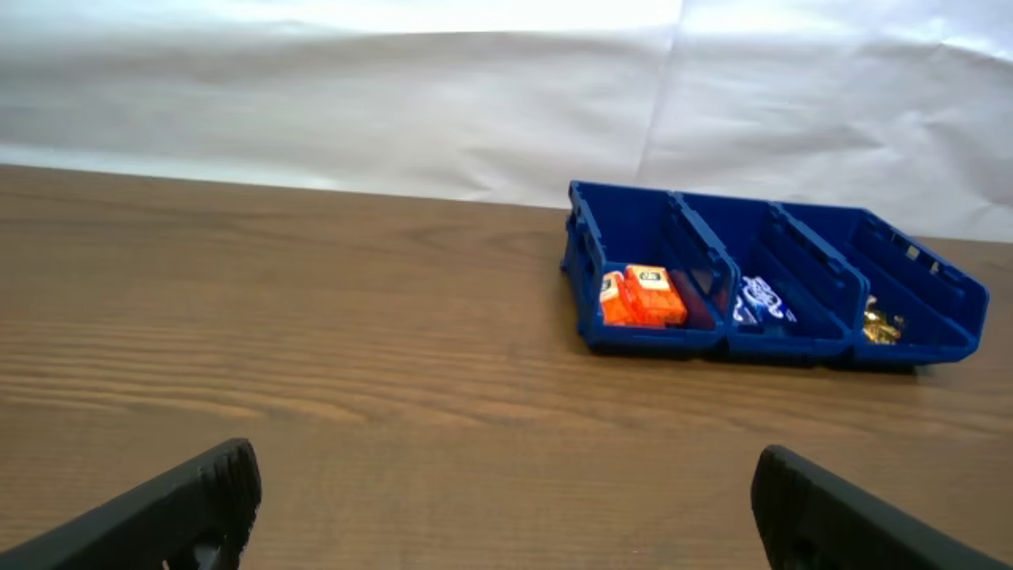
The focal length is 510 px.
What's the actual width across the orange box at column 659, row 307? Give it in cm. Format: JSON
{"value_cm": 4.0}

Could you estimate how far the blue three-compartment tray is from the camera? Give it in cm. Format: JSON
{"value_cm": 39.4}

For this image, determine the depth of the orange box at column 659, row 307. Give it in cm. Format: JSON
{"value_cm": 39.7}

